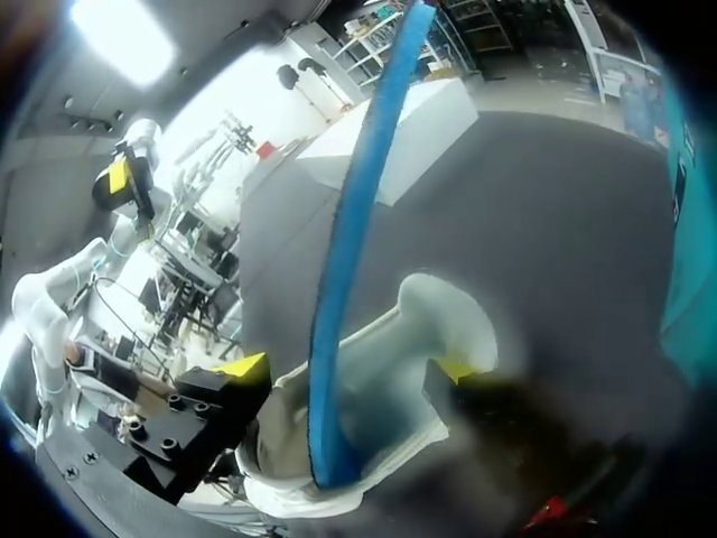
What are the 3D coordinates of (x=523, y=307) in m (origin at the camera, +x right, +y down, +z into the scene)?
(0.148, 0.031, 0.162)

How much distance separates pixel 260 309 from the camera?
1.473ft

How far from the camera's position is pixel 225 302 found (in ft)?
5.85

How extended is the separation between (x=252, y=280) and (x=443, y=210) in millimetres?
475

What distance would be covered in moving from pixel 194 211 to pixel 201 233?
54.9 centimetres

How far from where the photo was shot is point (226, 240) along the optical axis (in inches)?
118.51

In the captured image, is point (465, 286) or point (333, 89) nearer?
point (465, 286)

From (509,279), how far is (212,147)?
2.48m

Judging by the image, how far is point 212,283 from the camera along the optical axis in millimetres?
1882

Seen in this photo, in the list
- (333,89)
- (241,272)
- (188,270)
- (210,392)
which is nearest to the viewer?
(210,392)

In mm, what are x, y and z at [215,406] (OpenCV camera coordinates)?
(-49, 49, 65)

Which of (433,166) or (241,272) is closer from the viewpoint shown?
(433,166)

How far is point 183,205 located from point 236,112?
10.162 feet

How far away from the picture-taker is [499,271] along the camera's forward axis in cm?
19.5

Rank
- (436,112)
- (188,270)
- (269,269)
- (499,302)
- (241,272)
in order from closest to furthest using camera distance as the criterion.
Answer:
(499,302)
(436,112)
(269,269)
(241,272)
(188,270)

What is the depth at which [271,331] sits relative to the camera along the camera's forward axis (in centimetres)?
38.3

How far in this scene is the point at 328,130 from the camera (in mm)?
583

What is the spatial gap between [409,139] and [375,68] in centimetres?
494.1

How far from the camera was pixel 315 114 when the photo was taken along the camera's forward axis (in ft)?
12.72

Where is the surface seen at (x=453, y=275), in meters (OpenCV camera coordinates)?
(0.105, 0.004, 0.228)

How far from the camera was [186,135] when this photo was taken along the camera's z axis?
289.4 centimetres

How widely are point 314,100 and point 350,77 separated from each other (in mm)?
965
